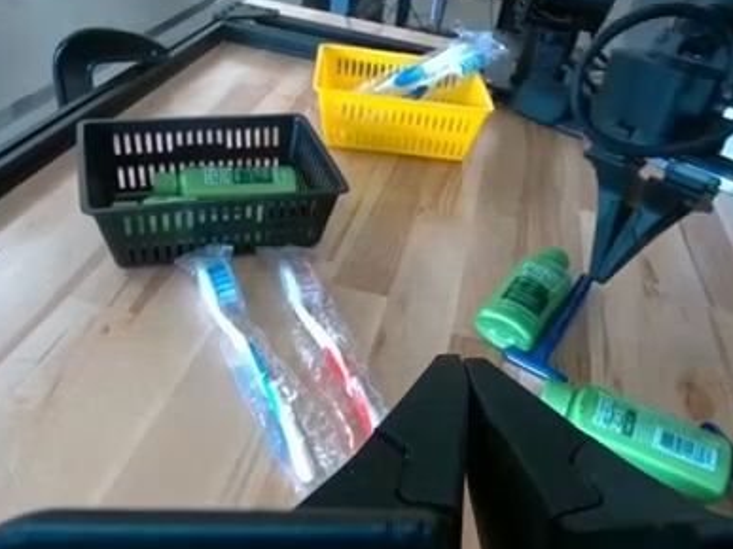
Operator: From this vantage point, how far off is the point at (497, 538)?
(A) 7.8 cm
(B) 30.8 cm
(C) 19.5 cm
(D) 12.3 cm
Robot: A
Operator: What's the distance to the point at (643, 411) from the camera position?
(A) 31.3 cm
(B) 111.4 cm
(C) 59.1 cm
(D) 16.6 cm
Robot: A
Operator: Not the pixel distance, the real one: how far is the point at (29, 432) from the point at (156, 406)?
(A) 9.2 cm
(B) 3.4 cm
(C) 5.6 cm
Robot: C
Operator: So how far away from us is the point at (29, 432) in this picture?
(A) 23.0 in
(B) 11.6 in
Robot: B
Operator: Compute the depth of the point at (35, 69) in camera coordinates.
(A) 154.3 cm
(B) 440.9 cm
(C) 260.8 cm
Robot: C
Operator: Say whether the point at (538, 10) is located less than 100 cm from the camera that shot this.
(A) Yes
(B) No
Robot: A
